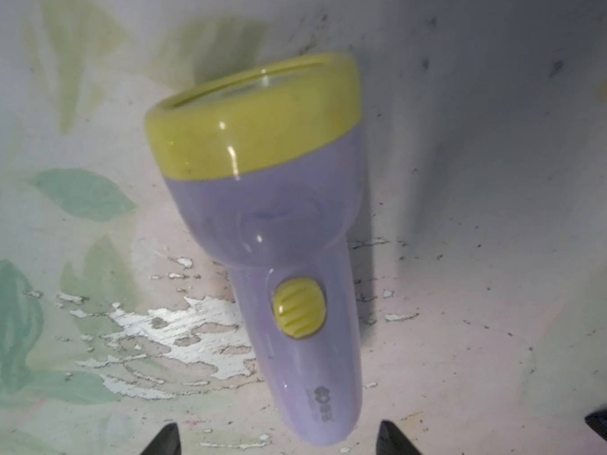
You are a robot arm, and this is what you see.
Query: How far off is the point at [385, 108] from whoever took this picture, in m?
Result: 0.099m
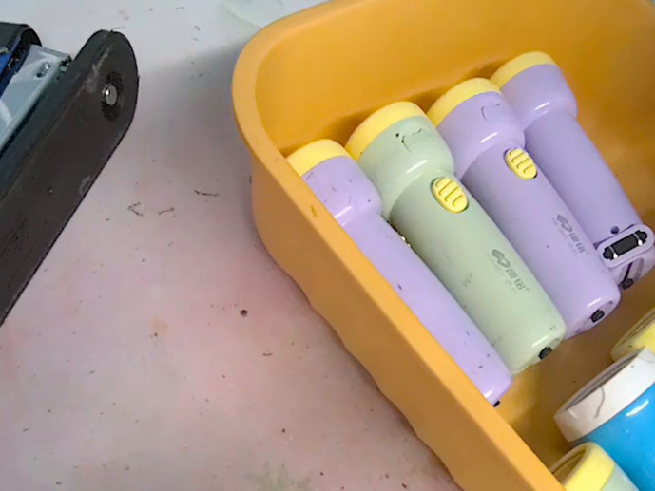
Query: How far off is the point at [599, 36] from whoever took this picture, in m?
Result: 0.357m
